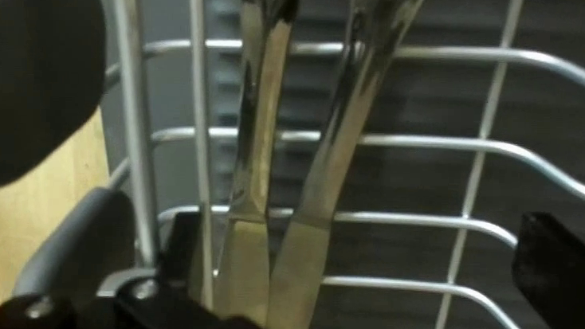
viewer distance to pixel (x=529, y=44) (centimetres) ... 20
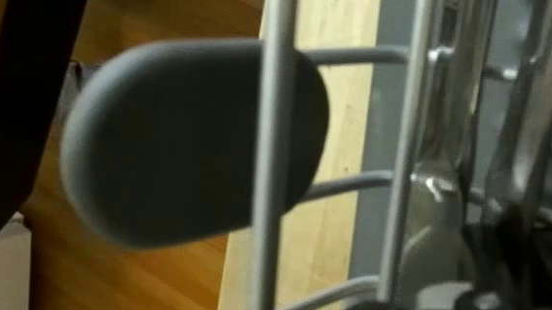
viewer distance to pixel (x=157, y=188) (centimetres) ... 13
